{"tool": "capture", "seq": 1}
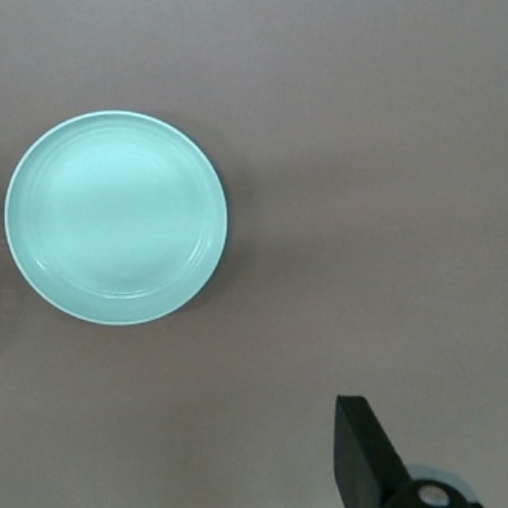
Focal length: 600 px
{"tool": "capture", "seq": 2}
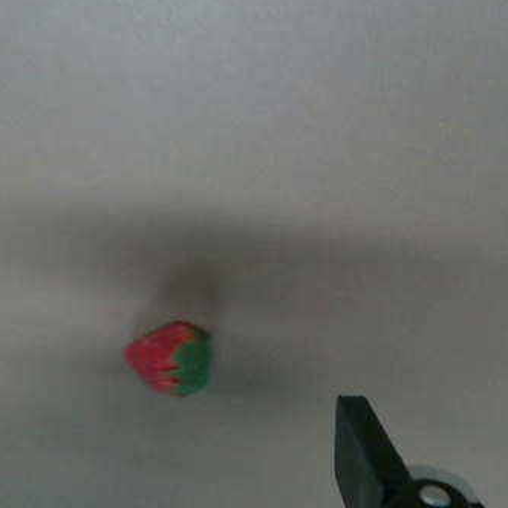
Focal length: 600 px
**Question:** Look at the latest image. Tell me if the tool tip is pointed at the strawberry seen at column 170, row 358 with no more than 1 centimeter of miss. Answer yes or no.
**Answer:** No.

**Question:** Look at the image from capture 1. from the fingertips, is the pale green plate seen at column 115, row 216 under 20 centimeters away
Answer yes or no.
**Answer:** No.

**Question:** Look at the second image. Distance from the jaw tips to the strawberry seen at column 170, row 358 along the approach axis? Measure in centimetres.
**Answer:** Approximately 9.0 centimeters.

